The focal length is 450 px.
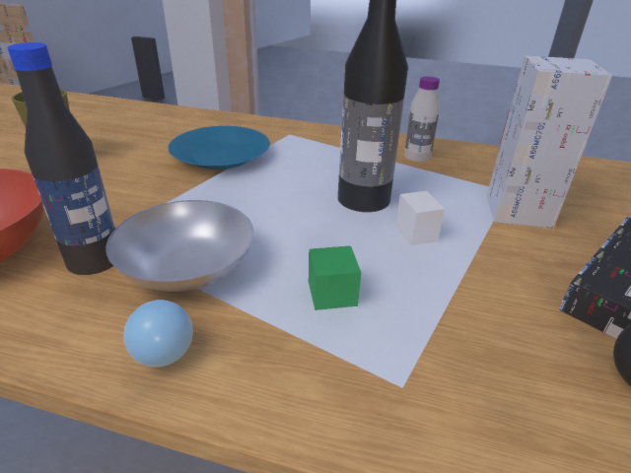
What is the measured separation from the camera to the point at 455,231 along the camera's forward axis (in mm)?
589

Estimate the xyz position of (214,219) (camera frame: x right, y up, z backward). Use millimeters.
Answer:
(-123, 21, -552)

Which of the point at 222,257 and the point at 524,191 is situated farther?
the point at 524,191

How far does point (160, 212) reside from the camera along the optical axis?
54.2 cm

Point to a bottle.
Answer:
(423, 120)

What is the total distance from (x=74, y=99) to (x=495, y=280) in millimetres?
935

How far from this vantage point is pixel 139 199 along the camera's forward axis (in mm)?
637

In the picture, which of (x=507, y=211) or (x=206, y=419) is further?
(x=507, y=211)

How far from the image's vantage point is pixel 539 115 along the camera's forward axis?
1.717 ft

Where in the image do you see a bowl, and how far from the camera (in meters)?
(180, 244), 0.542 meters

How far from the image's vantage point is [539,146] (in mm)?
543

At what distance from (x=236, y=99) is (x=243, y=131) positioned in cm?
205.4

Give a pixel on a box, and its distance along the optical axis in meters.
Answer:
(544, 138), 0.537 meters

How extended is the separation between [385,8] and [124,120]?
0.593 metres

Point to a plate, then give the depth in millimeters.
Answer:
[219, 146], 785 millimeters

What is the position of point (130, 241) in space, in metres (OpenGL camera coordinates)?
(-0.208, -0.006, -0.510)

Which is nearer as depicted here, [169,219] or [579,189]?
[169,219]

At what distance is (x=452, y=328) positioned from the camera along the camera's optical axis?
44.6 cm

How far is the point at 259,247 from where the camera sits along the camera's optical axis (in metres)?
0.549

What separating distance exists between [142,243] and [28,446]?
3.183 feet

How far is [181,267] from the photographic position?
50.7cm
